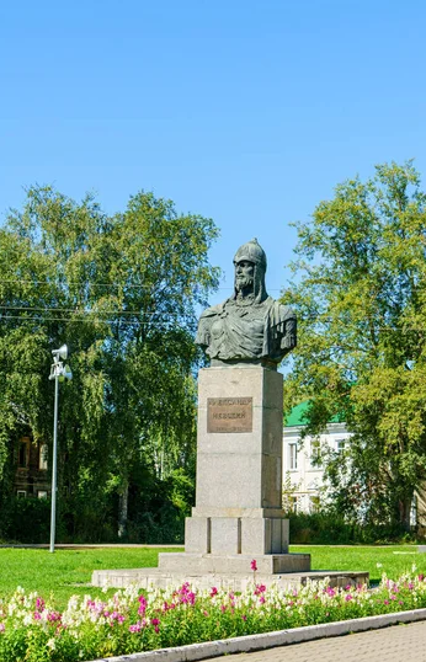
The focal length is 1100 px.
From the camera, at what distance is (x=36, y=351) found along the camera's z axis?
39.9 m

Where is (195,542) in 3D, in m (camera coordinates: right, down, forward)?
(-0.26, 3.10, 16.11)

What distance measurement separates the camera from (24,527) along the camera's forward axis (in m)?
43.5

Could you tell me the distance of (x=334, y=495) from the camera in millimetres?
49903

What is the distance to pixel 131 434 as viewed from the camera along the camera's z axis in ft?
138

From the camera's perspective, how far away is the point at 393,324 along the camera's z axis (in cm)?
4697

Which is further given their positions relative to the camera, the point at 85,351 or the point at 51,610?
the point at 85,351

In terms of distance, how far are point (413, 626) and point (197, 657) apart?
400 cm

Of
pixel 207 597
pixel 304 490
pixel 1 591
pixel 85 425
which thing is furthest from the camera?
pixel 304 490

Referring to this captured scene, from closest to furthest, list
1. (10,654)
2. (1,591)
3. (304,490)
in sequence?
(10,654) < (1,591) < (304,490)

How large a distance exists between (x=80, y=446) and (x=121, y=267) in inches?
285

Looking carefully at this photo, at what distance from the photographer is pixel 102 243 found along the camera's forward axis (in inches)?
1699

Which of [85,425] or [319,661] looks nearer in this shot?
[319,661]

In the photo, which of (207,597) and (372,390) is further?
(372,390)

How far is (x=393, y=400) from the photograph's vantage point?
1680 inches

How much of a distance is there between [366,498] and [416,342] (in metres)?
7.82

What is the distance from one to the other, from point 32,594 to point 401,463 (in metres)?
36.5

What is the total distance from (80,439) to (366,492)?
1399 cm

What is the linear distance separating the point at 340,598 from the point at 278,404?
4412 mm

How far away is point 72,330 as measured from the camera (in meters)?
41.7

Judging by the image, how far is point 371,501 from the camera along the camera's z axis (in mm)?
48982

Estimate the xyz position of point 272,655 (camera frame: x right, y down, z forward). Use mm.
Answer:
(553, 3007, 10147)

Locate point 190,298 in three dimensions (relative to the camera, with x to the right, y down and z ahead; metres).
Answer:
(-0.94, -1.35, 45.43)
